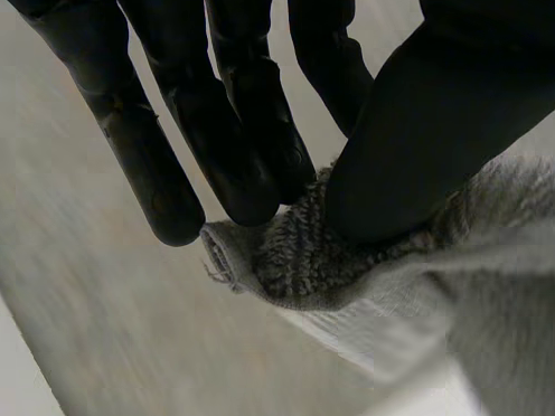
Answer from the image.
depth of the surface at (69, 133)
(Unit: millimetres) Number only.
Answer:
633
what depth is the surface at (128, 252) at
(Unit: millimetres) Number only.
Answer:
625
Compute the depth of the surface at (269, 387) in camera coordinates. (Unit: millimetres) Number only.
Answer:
620
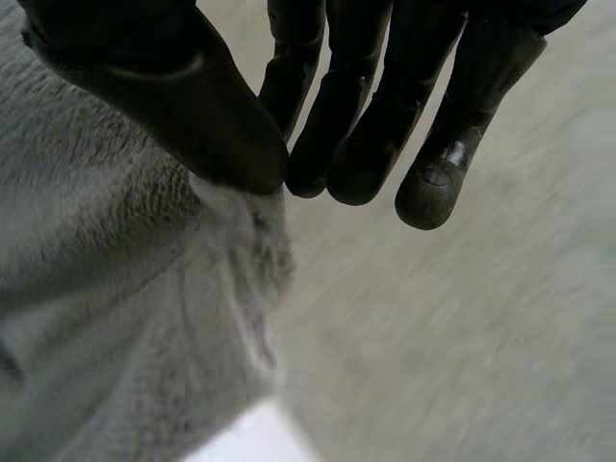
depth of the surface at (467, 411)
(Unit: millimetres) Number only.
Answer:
630
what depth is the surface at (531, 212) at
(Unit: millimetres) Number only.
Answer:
633
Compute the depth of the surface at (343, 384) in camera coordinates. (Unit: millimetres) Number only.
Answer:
682
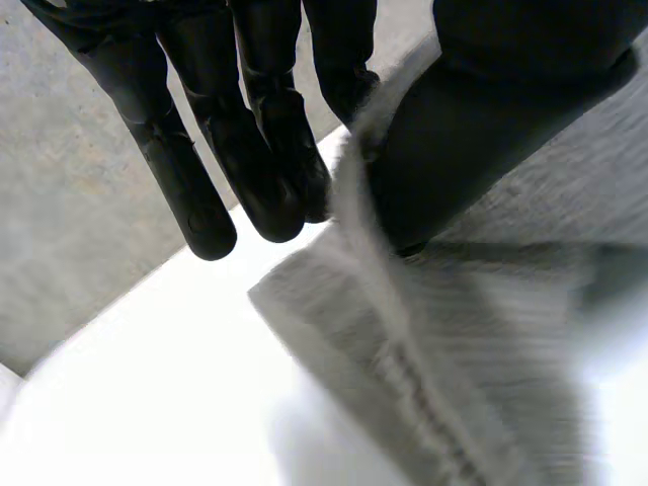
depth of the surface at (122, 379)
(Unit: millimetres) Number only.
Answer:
438
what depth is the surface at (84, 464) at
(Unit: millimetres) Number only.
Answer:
337
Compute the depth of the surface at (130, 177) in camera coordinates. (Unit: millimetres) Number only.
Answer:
608
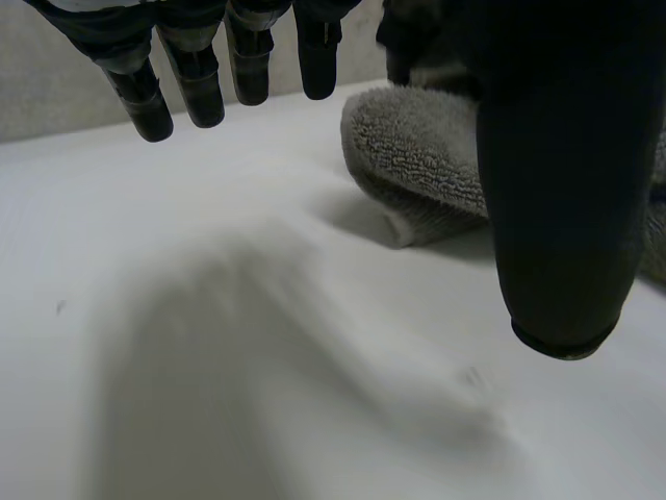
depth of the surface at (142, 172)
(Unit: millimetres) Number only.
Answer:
480
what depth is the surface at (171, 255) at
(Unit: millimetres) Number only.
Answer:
351
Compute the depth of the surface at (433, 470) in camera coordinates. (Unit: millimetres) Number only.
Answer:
211
